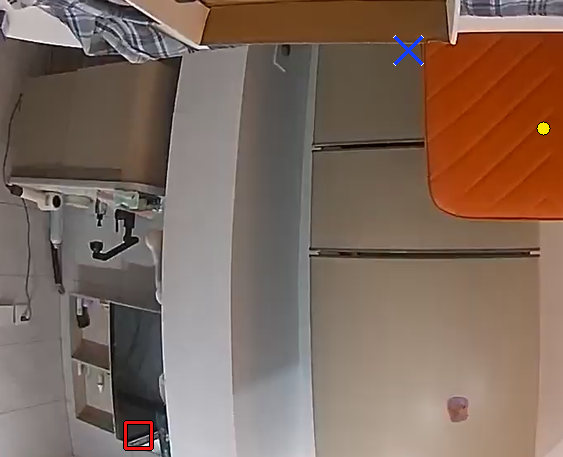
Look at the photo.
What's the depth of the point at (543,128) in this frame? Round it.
0.6 m
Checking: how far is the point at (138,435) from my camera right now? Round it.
2.0 m
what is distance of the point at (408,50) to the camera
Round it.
1.1 m
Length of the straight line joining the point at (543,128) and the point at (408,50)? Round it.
0.6 m
